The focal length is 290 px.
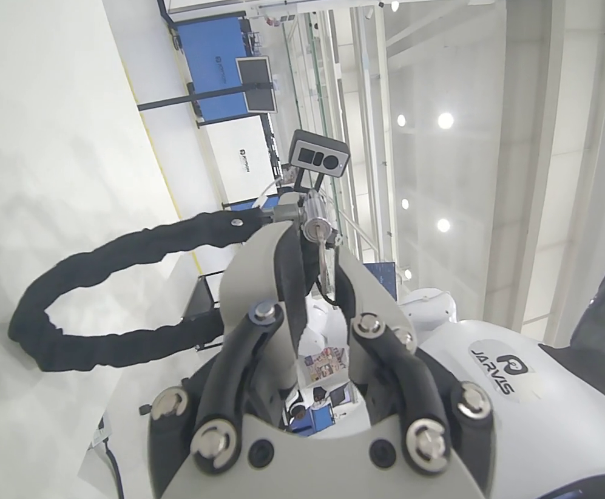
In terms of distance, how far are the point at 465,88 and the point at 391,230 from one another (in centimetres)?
272.1

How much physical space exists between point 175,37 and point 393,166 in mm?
3973

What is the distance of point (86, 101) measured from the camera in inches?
16.18

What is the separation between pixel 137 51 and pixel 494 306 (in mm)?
6236

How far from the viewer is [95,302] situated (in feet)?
1.108

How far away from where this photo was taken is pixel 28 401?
0.224 m

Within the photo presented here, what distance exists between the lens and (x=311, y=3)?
335.3 centimetres

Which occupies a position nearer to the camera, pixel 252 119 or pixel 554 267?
pixel 252 119

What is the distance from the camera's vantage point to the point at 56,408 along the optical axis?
24.8 cm

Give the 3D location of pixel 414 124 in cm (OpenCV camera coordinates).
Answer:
(194.2, -217.3, 484.5)

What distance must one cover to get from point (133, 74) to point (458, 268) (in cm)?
546.3

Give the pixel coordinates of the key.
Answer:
[322,249]

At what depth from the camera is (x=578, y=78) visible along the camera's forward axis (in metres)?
3.193

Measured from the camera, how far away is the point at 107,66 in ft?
1.629

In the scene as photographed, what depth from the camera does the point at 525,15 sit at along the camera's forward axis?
3.340 metres

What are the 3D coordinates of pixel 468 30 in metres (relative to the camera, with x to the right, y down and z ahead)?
(2.311, -3.087, 3.740)

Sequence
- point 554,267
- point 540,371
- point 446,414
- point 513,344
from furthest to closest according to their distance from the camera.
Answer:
point 554,267 > point 513,344 > point 540,371 > point 446,414

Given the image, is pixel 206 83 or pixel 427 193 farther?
pixel 427 193
